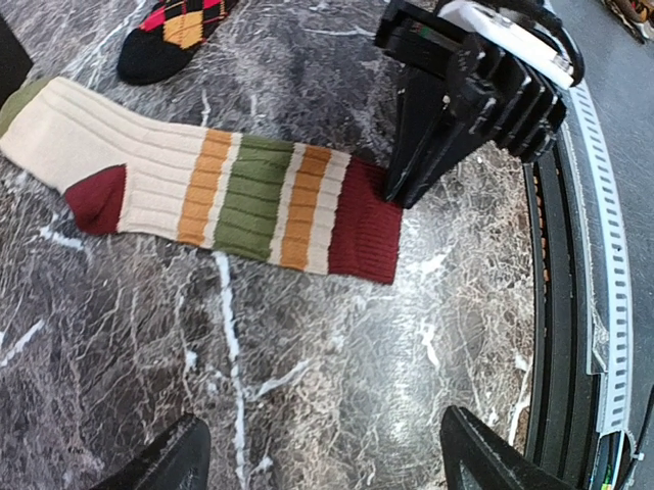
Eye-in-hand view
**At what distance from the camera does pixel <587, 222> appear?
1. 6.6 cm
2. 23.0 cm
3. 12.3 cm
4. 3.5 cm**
2

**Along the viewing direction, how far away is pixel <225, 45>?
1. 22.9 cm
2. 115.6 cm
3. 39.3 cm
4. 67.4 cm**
1

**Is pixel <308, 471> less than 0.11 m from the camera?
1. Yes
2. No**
2

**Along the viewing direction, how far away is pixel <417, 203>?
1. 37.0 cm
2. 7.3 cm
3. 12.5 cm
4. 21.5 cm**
4

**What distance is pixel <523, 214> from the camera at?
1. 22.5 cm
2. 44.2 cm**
1

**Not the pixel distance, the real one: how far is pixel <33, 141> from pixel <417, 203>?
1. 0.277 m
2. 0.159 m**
1

